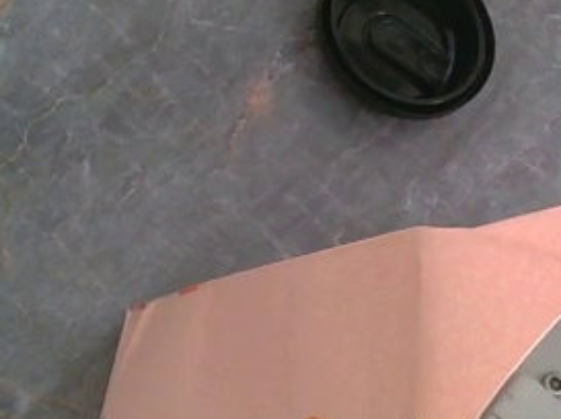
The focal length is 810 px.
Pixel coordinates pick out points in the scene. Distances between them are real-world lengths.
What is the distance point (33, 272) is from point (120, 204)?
0.042 m

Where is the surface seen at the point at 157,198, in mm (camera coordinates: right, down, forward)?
(-49, -5, 344)

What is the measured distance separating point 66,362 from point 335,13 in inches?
7.42

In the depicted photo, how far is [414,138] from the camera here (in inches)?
15.42

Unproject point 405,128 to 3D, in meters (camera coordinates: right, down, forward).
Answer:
(0.062, -0.040, 0.391)

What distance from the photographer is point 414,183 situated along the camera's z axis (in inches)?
15.19

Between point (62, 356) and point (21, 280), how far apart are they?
0.032m

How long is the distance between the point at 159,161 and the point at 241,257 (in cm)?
5.3

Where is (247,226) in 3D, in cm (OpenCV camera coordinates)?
(-1.3, 0.7, 35.4)

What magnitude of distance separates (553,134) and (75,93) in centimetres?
24.3

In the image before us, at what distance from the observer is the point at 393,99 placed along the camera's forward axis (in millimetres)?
366

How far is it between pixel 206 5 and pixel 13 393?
0.595ft

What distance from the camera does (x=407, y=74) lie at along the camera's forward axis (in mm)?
390

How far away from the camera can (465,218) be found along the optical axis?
39.0 cm

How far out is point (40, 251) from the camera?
1.068 ft

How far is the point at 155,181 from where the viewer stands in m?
0.346

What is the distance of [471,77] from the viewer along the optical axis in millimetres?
380

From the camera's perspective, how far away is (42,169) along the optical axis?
1.091 feet
